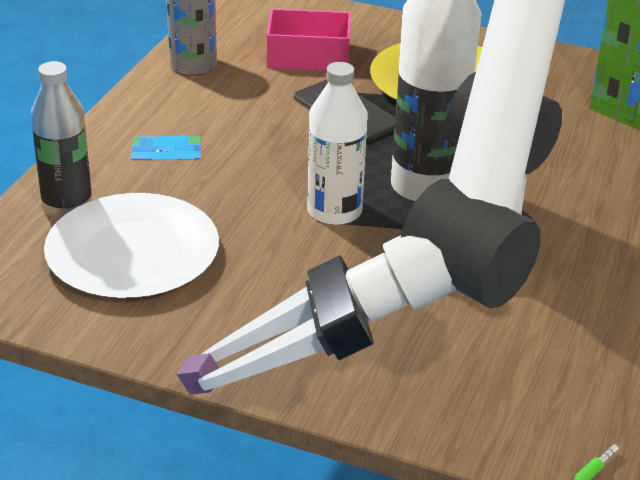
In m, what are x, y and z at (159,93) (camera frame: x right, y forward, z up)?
(-0.217, 1.763, 0.198)

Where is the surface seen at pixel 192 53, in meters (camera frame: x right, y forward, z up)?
(-0.174, 1.778, 0.254)

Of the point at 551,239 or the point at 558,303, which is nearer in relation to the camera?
the point at 558,303

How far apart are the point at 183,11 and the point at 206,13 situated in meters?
0.032

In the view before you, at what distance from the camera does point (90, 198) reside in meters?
1.542

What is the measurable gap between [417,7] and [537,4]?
25.3 cm

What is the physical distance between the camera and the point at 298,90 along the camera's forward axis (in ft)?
5.780

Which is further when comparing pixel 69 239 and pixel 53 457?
pixel 53 457

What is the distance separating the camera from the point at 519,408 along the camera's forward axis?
1.295m

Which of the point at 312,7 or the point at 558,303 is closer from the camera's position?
the point at 558,303

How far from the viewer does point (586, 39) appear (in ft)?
10.752

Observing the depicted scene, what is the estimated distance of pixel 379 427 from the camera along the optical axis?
1.269m

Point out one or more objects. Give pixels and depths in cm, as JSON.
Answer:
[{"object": "plug", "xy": [595, 465], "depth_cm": 122.0}, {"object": "bottle", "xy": [337, 149], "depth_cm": 147.0}]

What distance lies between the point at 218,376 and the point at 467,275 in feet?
0.777

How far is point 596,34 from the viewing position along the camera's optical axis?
10.826 feet

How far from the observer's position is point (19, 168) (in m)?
2.751

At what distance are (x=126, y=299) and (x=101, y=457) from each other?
0.754 meters

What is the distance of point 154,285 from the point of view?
1.416 metres
